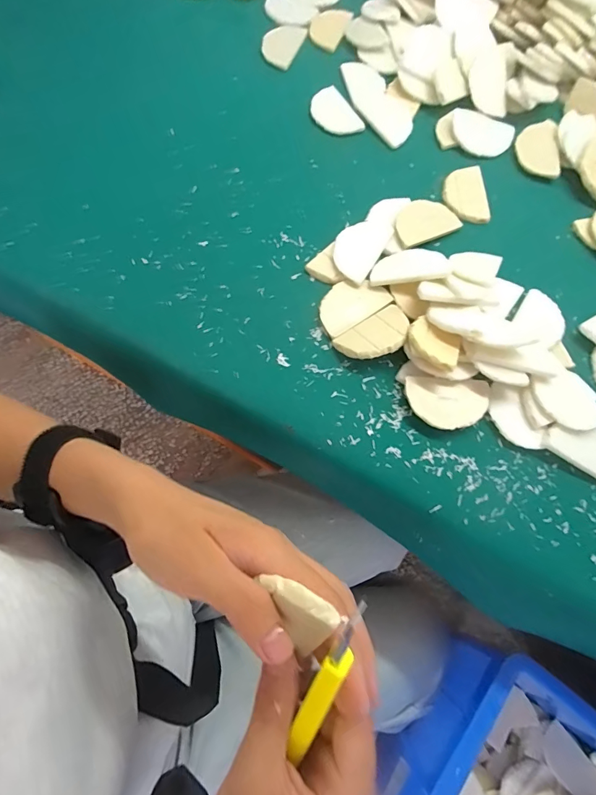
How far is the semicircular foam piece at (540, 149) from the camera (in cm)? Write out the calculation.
Opposite edges: (548, 119), (548, 179)
True size: about 6.5 cm
Size in the image = 179 - 119 = 60 px
Focal length: about 410 px
Depth = focal length * true size / size in the image = 410 * 6.5 / 60 = 44.4 cm
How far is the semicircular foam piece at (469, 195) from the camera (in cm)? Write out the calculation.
Opposite edges: (475, 165), (475, 224)
True size: about 6.0 cm
Size in the image = 224 - 165 = 59 px
Depth = focal length * true size / size in the image = 410 * 6.0 / 59 = 41.7 cm
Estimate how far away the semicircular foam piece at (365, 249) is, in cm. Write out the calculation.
Opposite edges: (378, 222), (345, 279)
True size: about 6.4 cm
Size in the image = sqrt((378 - 345)^2 + (279 - 222)^2) = 66 px
Depth = focal length * true size / size in the image = 410 * 6.4 / 66 = 39.8 cm
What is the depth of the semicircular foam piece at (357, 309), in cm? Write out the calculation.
Opposite edges: (323, 329), (386, 290)
True size: about 6.8 cm
Size in the image = sqrt((386 - 323)^2 + (329 - 290)^2) = 74 px
Depth = focal length * true size / size in the image = 410 * 6.8 / 74 = 37.7 cm
